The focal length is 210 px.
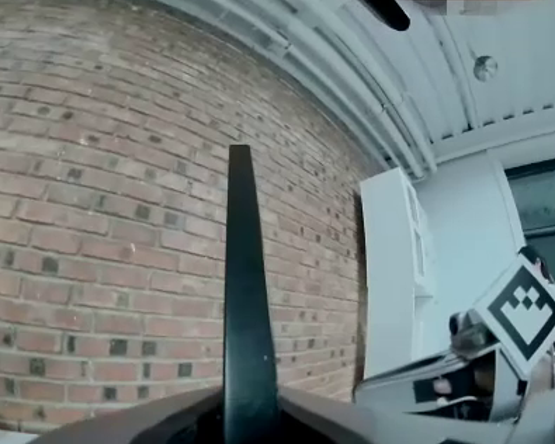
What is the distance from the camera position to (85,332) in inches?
12.02

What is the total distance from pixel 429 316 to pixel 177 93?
2.060 metres

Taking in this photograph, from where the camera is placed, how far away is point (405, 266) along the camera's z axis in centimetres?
102.2

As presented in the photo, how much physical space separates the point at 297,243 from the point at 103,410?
0.867 metres

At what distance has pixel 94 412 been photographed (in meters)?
0.236

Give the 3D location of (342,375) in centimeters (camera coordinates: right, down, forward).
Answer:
(36.8, 76.6, 89.0)

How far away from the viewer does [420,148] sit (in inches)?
76.64

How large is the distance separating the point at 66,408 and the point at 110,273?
1.151 ft

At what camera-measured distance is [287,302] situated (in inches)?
29.92

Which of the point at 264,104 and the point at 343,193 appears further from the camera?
the point at 343,193

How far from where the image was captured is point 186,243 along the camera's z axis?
55.7 centimetres

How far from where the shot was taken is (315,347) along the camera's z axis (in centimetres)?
80.3

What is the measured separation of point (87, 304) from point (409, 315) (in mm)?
1261

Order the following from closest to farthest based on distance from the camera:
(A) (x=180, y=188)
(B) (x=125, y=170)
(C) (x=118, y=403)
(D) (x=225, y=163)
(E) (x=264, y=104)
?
1. (C) (x=118, y=403)
2. (B) (x=125, y=170)
3. (A) (x=180, y=188)
4. (D) (x=225, y=163)
5. (E) (x=264, y=104)

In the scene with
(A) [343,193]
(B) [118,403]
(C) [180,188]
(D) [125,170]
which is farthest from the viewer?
(A) [343,193]

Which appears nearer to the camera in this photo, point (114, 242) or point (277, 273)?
point (114, 242)

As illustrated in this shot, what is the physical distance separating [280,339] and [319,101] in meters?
1.641

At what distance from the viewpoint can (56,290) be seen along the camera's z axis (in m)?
0.296

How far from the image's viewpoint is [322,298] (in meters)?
0.919

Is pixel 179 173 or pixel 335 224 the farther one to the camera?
pixel 335 224

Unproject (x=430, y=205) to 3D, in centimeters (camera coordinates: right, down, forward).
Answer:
(167.3, -24.9, 217.0)

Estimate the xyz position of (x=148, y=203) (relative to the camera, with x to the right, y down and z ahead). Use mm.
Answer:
(-346, -67, 517)

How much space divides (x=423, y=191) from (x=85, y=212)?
9.351 ft
